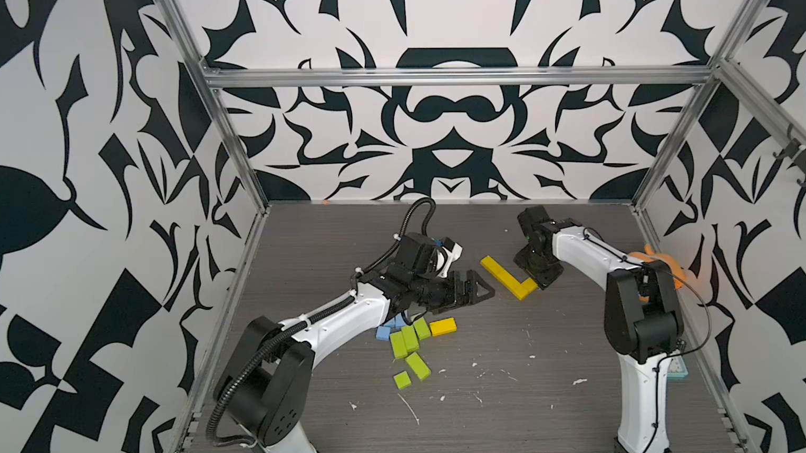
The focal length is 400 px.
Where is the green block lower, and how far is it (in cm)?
(414, 361), 90.2 cm
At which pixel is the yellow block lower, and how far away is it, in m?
(438, 328), 0.957 m
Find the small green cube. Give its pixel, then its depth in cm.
(401, 378), 88.0 cm
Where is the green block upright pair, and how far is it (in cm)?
(403, 342), 93.1 cm
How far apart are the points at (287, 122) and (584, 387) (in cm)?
97.7
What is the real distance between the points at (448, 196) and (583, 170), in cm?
41.0
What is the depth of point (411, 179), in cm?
121.1
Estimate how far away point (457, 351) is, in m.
0.932
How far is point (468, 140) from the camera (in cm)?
110.9
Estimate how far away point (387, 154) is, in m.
1.137
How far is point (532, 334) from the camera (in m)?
0.959
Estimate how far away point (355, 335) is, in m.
0.595
